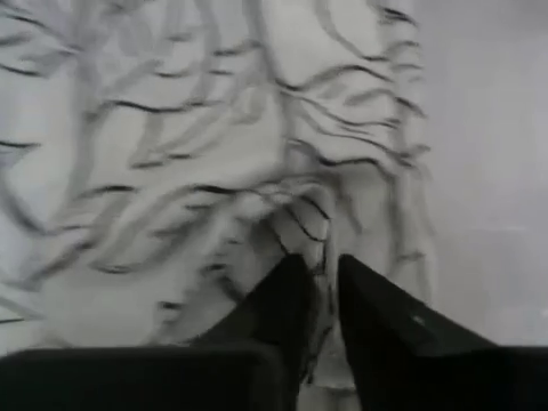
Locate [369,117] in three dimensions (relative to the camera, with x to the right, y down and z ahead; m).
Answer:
(0.037, -0.034, 0.141)

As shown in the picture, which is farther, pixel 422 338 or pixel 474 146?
pixel 474 146

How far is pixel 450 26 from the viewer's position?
15.0cm

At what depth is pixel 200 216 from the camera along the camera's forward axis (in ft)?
0.41

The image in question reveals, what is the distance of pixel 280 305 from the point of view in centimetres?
7.3

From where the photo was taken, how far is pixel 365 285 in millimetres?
83

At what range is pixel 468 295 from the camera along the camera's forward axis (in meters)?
0.13

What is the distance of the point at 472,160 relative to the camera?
142 millimetres

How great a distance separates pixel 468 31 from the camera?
0.15 m

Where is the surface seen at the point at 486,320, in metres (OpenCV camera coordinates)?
(0.079, 0.042, 0.133)

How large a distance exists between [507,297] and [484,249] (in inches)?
0.76

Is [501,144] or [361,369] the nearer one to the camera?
[361,369]

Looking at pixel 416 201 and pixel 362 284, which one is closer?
pixel 362 284

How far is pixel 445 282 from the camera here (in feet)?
0.44

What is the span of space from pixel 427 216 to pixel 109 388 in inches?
4.91

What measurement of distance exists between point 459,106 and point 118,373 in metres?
0.15

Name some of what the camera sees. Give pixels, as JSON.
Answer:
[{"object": "leaf-patterned cloth", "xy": [298, 230]}]
